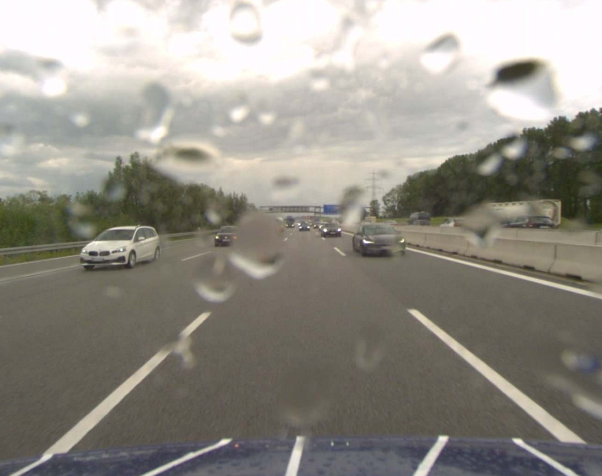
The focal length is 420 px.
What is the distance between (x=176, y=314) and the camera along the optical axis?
26.4 feet

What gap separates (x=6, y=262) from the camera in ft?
65.8

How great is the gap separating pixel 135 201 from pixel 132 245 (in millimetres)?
36763

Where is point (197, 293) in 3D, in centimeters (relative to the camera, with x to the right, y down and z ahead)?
(-249, 132, 1025)

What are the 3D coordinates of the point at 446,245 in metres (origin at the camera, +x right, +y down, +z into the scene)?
(6.88, 0.32, 19.89)

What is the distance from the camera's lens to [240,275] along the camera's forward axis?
13.6 metres

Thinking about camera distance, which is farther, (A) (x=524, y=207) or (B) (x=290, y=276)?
(A) (x=524, y=207)

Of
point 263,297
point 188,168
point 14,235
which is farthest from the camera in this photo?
point 188,168

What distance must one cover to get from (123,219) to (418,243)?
99.1 ft

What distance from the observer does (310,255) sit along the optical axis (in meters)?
20.9

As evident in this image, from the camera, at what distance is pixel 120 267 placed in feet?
50.8

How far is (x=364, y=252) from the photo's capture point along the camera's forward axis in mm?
21164

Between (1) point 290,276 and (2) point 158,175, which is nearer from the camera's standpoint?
(1) point 290,276

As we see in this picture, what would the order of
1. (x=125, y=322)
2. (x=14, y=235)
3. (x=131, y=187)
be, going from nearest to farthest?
(x=125, y=322), (x=14, y=235), (x=131, y=187)

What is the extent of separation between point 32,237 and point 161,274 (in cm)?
1809

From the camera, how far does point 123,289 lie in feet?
36.8

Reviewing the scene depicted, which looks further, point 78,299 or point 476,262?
point 476,262

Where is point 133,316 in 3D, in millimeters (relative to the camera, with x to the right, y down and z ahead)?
(-3081, 1446, 7840)

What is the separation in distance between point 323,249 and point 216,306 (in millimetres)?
16457

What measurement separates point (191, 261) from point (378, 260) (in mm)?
8348

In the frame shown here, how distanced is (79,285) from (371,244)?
12765mm

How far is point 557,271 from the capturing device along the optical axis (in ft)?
35.9

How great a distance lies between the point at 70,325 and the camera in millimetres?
7270
